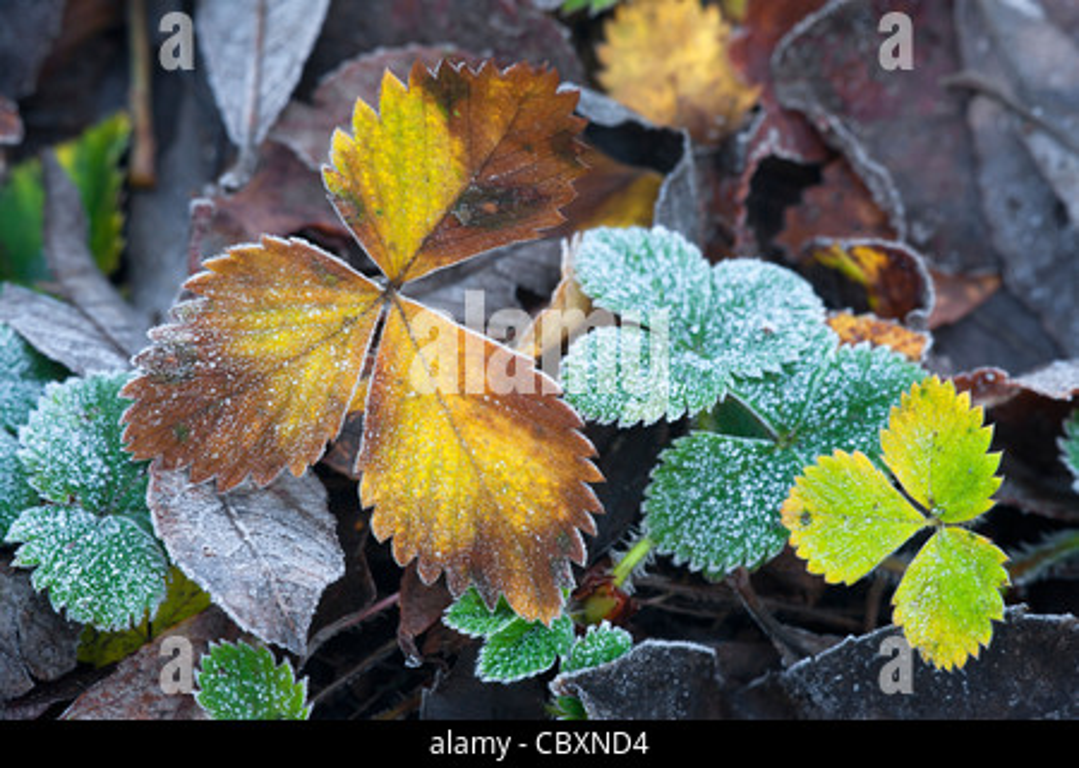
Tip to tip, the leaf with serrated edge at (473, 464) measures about 3.7 centimeters.
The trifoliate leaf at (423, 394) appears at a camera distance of 16.0 centimeters.
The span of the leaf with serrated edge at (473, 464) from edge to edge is 2.3 centimeters.
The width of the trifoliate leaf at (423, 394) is 5.2 centimeters.
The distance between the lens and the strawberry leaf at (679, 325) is 16.9 centimeters.
